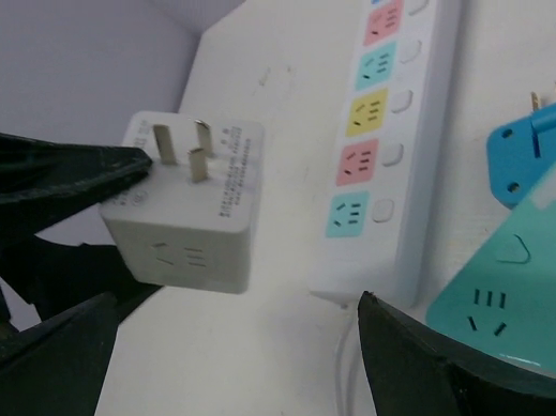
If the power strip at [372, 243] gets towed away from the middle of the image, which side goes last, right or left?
left

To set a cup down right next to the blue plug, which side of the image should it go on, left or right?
right

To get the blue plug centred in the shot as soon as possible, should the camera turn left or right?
right

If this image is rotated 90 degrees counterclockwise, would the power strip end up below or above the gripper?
above

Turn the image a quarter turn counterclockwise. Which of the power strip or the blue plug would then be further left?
the blue plug

